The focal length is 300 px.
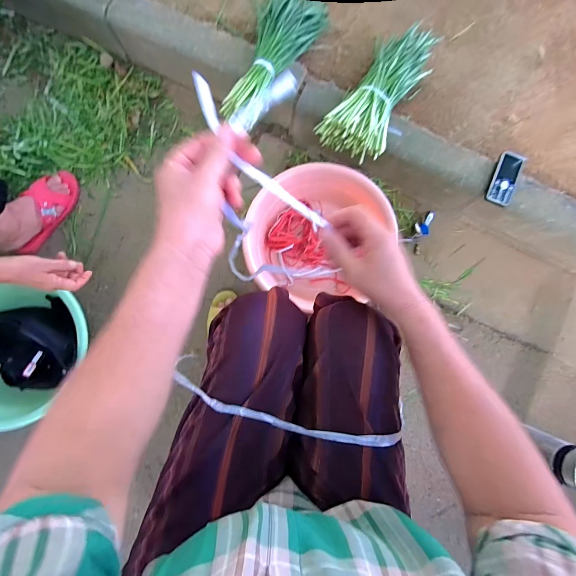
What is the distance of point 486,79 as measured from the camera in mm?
821

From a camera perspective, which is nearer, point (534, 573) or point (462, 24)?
point (534, 573)

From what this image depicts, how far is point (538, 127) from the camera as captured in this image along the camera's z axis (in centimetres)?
82.8

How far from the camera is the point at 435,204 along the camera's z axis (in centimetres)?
88.4

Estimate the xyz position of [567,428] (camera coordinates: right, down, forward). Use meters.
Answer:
(0.778, 0.390, 0.840)

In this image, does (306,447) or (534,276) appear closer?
(306,447)

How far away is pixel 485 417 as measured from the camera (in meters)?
0.280

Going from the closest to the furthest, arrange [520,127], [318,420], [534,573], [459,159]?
[534,573] → [318,420] → [459,159] → [520,127]

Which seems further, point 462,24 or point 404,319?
point 462,24

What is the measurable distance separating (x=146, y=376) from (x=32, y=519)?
0.349 feet

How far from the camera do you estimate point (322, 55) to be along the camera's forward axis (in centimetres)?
80.7

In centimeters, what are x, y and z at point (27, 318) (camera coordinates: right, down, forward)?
(-60.9, 7.1, 70.4)

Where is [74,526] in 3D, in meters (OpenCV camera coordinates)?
(-0.140, 0.158, 0.199)

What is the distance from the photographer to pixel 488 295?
0.881 m

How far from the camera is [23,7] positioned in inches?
31.91

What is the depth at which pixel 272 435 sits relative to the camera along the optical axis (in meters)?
0.357

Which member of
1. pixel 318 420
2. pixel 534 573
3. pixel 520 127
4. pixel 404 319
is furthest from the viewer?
pixel 520 127

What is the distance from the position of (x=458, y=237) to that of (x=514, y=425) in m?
0.724

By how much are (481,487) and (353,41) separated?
3.300 ft

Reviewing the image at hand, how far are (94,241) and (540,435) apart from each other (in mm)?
1217

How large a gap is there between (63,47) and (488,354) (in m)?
1.457

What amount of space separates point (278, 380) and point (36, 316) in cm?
68.7

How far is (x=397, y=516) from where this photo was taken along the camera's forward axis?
0.284 meters
